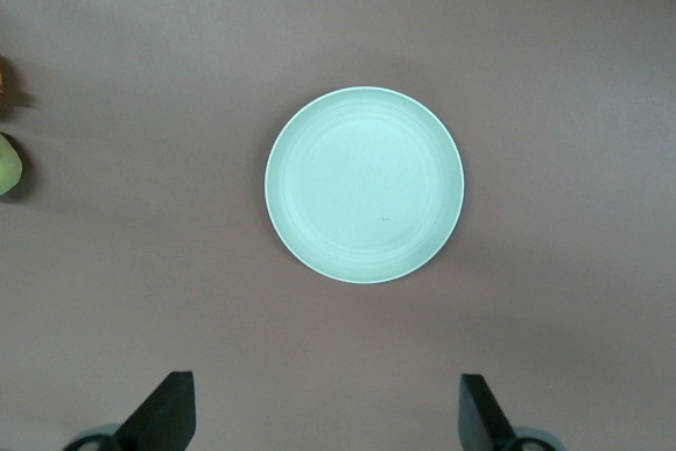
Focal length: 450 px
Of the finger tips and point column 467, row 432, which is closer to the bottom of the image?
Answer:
point column 467, row 432
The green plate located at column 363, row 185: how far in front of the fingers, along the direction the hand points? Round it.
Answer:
about 0.37m
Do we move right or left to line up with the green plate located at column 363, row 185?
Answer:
right
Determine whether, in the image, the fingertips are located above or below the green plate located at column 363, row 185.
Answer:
below
